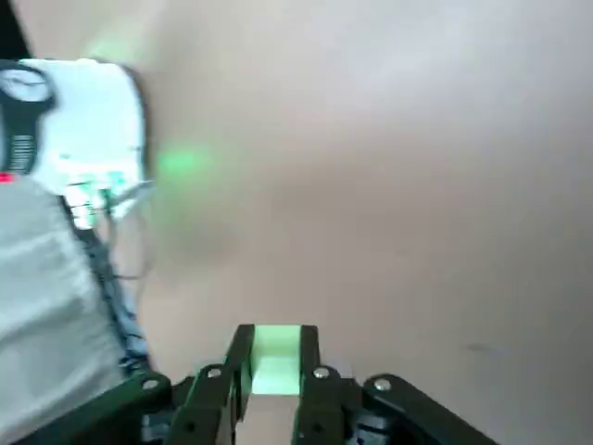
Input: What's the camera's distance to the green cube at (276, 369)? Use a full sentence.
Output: The green cube at (276, 369) appears at a camera distance of 13.3 centimeters.
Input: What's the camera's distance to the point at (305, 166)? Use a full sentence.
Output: The point at (305, 166) appears at a camera distance of 32.4 centimeters.
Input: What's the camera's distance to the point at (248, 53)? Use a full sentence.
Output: The point at (248, 53) appears at a camera distance of 33.6 centimeters.
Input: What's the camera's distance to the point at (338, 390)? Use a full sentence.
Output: The point at (338, 390) appears at a camera distance of 10.1 centimeters.
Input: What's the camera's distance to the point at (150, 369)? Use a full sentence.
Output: The point at (150, 369) appears at a camera distance of 65.4 centimeters.
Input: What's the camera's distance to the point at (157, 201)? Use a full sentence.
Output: The point at (157, 201) appears at a camera distance of 49.9 centimeters.
